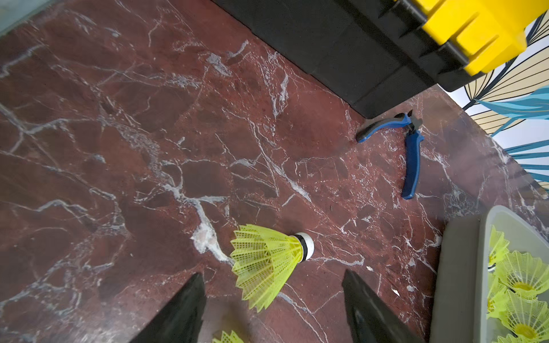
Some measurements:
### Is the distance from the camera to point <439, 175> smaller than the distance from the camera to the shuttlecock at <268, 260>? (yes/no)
No

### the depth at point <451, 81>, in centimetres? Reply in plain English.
Measured from the camera, point <451, 81> is 19.5 cm away.

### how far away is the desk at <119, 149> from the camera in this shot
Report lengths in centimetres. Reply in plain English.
The desk at <119, 149> appears at a camera distance of 17.1 cm.

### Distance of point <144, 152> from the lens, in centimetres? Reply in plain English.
The camera is separated from point <144, 152> by 17.8 cm.

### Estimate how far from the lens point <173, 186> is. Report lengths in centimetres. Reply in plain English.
From where the picture was taken, point <173, 186> is about 18.1 cm away.

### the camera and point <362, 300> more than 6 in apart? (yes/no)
No

